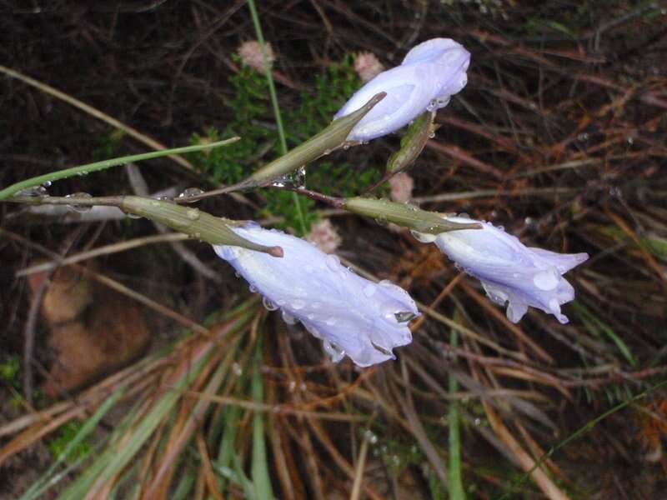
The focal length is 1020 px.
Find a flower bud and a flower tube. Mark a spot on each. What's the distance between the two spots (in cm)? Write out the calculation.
Flower bud: at (512, 268), depth ≈ 15.1 cm
Flower tube: at (325, 297), depth ≈ 14.6 cm
Offset in the image plane ≈ 2.8 cm
Depth offset = 15.1 - 14.6 = 0.5 cm
Straight-line distance = √(offset in the image plane² + depth offset²) = √(2.8² + 0.5²) = 2.8 cm
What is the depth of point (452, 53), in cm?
16.5
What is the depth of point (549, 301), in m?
0.15
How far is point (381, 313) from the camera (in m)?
0.15
